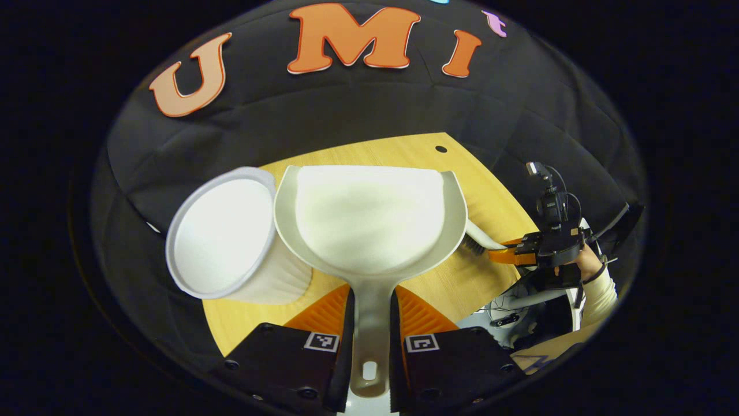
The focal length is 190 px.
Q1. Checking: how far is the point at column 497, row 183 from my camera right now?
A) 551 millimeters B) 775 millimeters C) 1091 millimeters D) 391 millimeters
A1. D

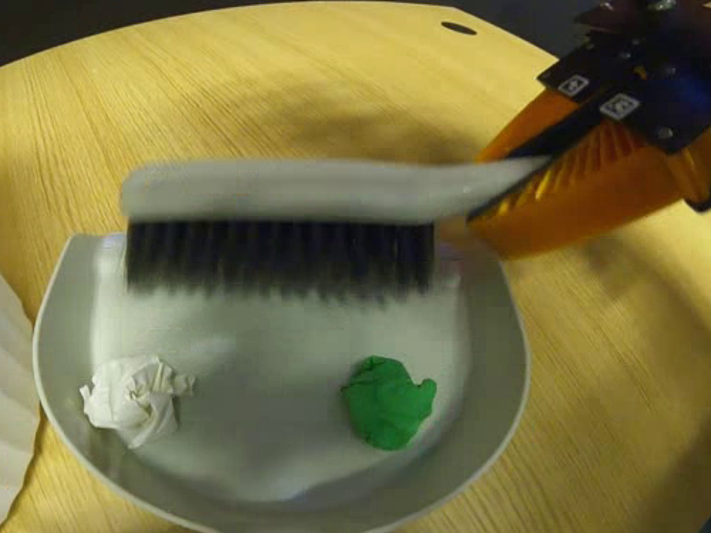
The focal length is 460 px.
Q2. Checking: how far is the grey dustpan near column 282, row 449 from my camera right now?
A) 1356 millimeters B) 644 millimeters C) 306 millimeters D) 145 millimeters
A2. D

